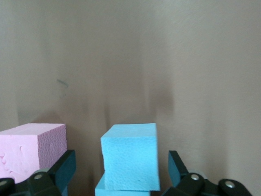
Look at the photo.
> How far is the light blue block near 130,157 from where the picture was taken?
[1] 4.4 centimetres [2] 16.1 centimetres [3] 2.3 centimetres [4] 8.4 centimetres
[2]
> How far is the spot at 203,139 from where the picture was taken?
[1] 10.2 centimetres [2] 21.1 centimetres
[2]
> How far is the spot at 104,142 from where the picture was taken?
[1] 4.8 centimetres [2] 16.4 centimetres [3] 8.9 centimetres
[2]
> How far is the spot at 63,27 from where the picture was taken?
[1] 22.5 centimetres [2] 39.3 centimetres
[1]
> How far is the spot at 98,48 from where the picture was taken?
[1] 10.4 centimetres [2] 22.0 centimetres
[2]
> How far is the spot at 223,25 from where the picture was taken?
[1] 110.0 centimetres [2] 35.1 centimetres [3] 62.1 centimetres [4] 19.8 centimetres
[4]
